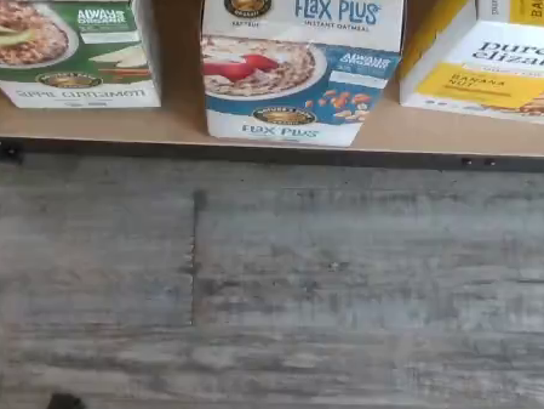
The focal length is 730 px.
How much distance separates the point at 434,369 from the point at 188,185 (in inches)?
11.47

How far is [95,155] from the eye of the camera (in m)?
0.71

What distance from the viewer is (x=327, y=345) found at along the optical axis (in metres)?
0.69

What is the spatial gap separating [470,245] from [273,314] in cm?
20.2

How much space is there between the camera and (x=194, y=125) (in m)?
0.64

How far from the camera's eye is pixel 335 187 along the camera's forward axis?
718 mm

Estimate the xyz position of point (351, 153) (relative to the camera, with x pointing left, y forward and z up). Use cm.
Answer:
(-7.3, 67.1, 4.7)

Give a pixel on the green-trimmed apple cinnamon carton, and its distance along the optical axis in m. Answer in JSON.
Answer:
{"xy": [35, 10], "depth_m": 0.443}

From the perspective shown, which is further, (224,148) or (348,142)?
(224,148)

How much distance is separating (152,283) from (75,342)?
9.0cm

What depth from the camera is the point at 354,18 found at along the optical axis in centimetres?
44.8

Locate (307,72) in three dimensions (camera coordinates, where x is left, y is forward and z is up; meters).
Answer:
(-0.023, 0.485, 0.088)

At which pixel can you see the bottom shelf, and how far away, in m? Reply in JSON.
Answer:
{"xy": [205, 140], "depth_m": 0.638}

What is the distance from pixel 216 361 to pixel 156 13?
32.4cm

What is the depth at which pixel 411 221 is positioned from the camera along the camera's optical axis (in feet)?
2.35

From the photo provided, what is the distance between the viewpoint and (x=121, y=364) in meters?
0.69

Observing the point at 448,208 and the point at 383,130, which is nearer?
the point at 383,130

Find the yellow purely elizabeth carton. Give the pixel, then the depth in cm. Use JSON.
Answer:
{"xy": [520, 27], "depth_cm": 46.0}

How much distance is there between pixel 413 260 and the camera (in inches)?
27.97
